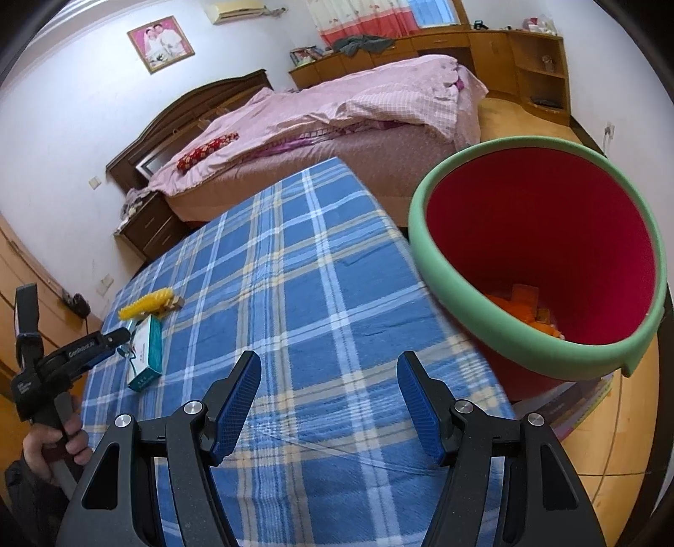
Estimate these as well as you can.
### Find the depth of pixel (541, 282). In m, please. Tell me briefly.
About 0.285 m from the camera.

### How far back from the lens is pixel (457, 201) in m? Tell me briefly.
The depth is 0.231 m.

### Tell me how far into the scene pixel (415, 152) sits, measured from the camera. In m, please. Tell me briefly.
Somewhere near 0.625 m.

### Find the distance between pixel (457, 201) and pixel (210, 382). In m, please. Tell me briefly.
Somewhere around 0.285 m.

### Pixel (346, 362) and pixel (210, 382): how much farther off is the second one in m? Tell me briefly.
About 0.031 m.

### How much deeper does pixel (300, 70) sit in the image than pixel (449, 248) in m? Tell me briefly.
Roughly 2.253 m farther from the camera.

